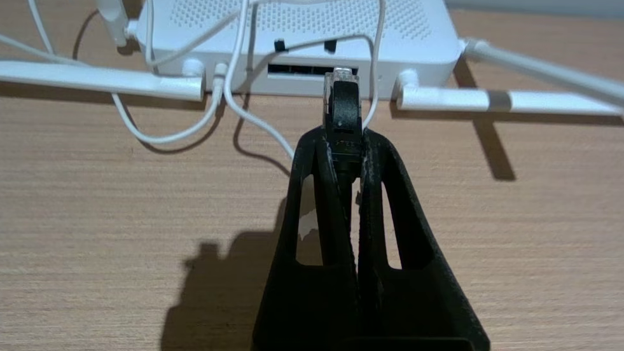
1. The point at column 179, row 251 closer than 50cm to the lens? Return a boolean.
true
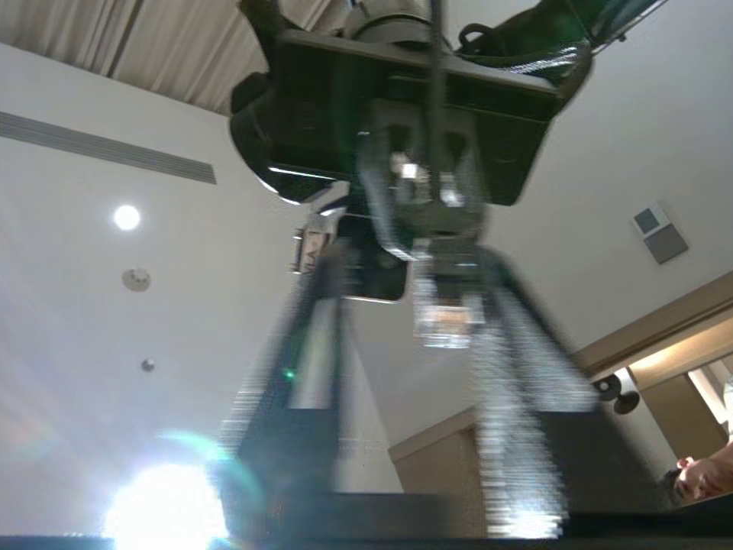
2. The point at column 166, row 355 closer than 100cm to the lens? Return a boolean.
false
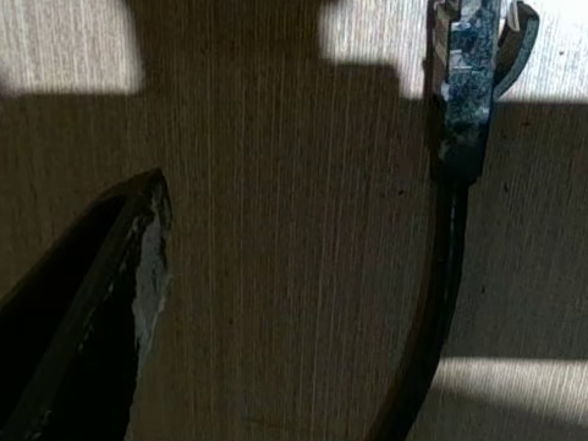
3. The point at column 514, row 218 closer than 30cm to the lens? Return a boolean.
true
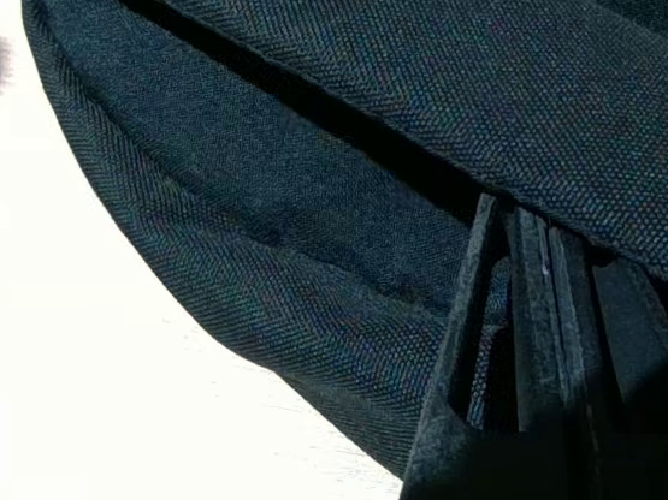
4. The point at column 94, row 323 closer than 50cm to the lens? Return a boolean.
true
